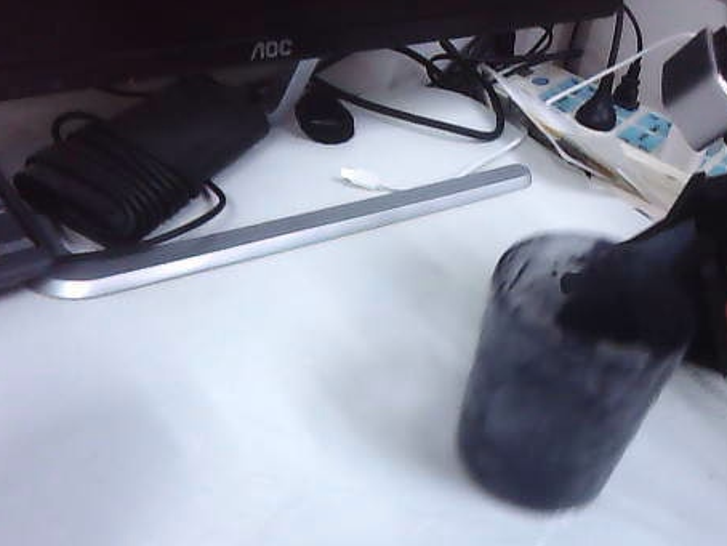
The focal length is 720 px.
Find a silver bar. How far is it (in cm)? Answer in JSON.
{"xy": [292, 228], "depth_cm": 41.9}
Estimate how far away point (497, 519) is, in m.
0.31
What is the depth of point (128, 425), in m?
0.31
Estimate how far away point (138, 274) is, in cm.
37.0
